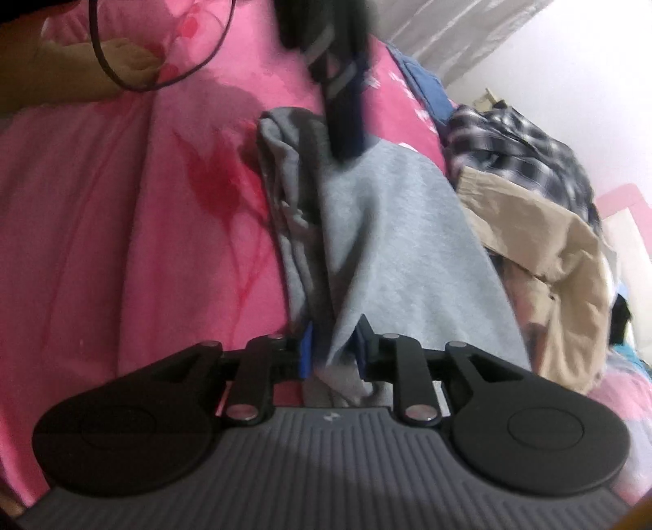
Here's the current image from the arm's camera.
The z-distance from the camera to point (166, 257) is 12.8 centimetres.
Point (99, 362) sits 9.2 centimetres from the camera.
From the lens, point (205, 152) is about 17.0 centimetres away.
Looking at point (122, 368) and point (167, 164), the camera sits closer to point (122, 368).
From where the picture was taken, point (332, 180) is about 16.3 centimetres away.
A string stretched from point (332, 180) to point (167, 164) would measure 9.5 centimetres.
